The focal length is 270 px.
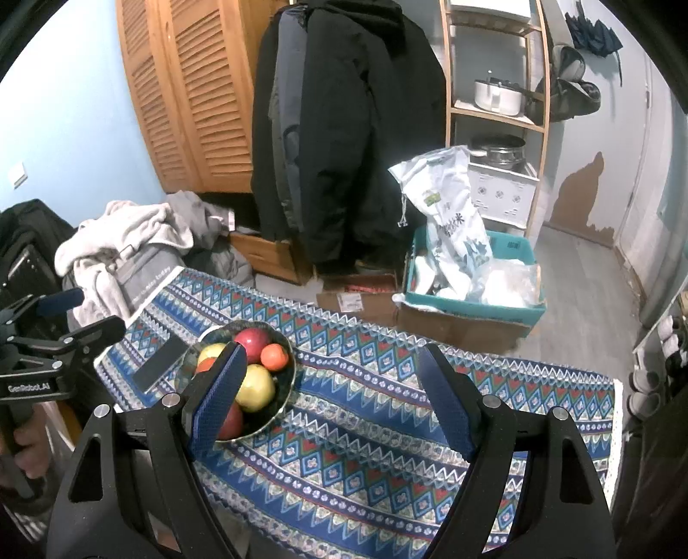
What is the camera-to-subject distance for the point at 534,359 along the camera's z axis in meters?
0.718

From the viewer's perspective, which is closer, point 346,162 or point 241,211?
point 346,162

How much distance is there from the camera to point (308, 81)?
0.472 meters

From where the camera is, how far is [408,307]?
0.599m

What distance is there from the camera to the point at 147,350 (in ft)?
1.666

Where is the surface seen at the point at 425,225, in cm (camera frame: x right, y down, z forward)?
(25.4, -14.3, 68.8)

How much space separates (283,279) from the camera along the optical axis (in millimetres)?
1139

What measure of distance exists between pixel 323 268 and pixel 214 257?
45.2 cm

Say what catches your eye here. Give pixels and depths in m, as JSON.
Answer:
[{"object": "patterned blue tablecloth", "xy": [387, 430], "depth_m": 0.352}]

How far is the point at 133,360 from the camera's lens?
486 mm

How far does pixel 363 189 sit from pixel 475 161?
38.3 centimetres

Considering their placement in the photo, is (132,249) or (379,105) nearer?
(379,105)

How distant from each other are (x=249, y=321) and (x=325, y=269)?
1.689ft

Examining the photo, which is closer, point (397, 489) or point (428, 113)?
point (397, 489)

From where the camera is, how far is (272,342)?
466mm

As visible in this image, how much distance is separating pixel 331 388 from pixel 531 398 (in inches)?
13.88

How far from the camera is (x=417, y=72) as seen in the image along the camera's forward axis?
561mm

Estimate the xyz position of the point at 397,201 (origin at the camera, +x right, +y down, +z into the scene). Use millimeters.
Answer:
(157, -187, 619)
